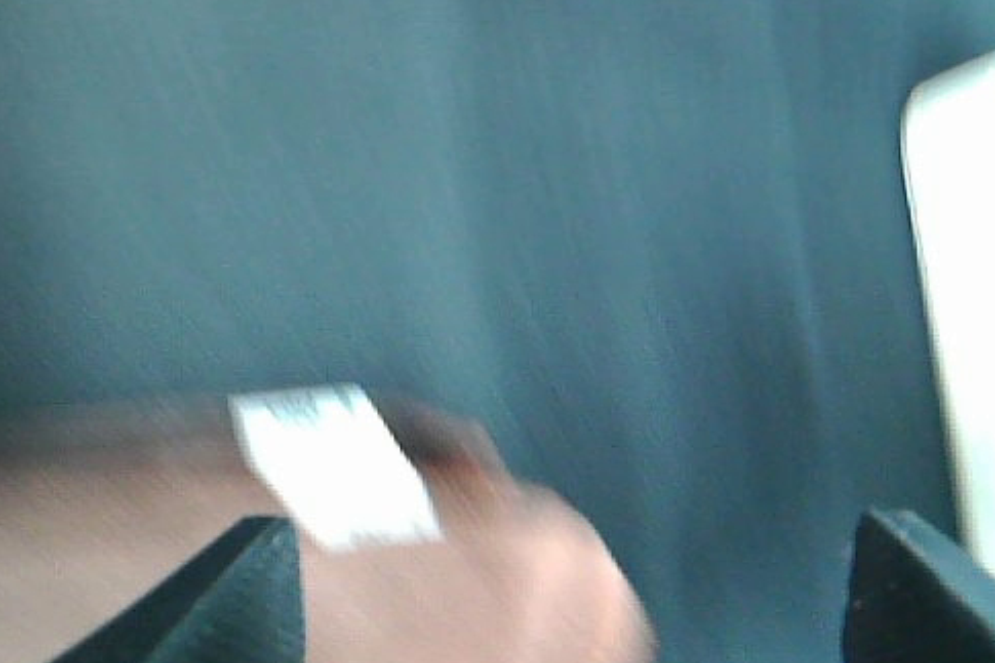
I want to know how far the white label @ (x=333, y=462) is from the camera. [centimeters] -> 24.7
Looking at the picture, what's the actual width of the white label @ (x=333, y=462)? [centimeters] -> 3.3
